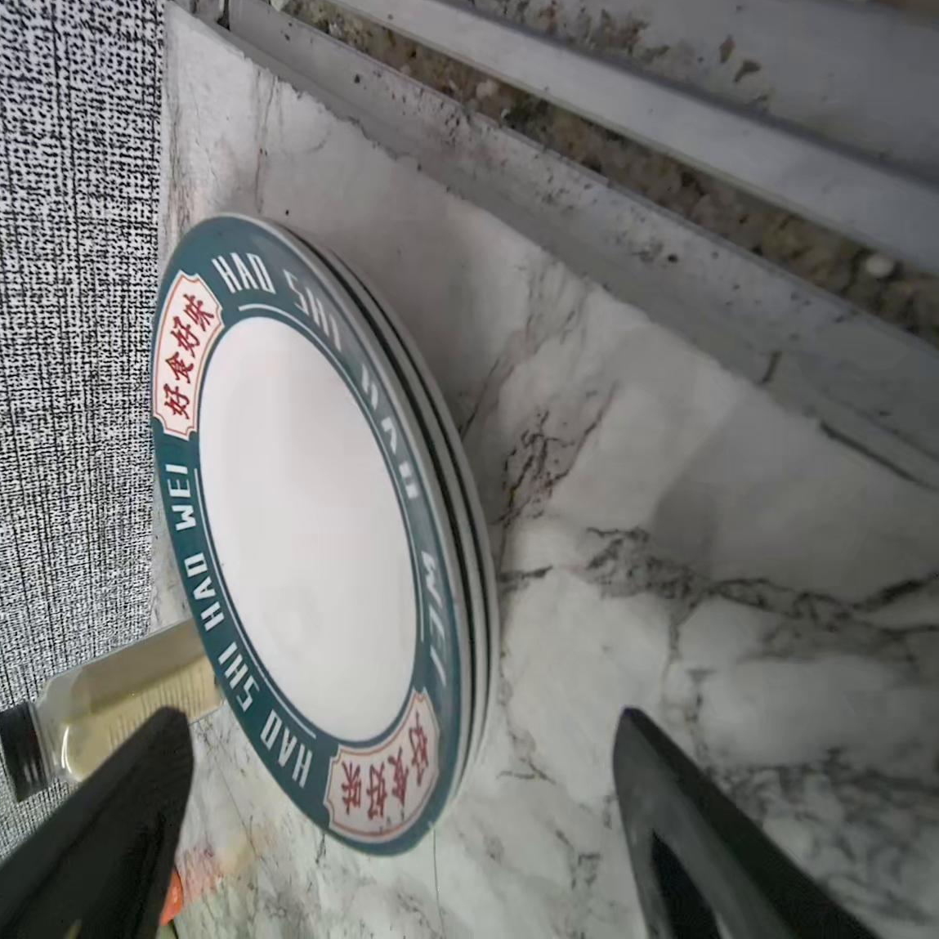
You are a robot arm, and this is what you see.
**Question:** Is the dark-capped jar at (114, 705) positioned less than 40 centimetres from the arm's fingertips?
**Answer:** Yes.

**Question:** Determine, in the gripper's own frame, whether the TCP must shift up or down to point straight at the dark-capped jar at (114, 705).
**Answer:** Down.

